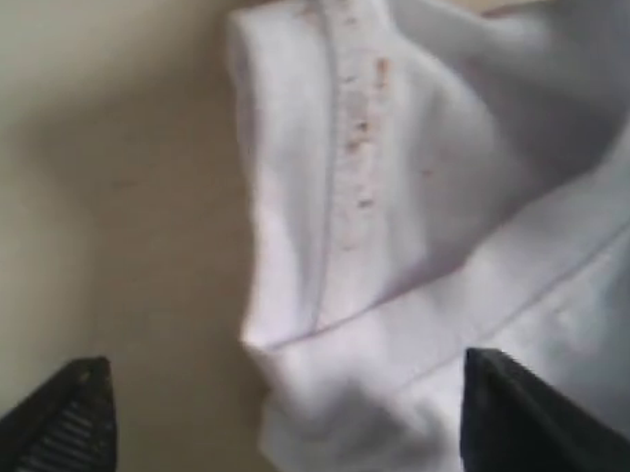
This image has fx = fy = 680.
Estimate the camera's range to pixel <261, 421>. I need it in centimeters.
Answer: Looking through the camera, pixel <261, 421> is about 14.5cm away.
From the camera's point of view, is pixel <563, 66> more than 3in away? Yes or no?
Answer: Yes
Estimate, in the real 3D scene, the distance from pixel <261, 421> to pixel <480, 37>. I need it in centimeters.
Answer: A straight line from pixel <261, 421> to pixel <480, 37> would be 9.9cm long.
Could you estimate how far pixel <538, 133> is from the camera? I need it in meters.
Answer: Pixel <538, 133> is at a depth of 0.162m.
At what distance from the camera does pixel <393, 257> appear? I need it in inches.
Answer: The z-distance from the camera to pixel <393, 257> is 6.0in.
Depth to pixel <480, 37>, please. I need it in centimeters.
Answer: The camera sees pixel <480, 37> at a depth of 15.7cm.
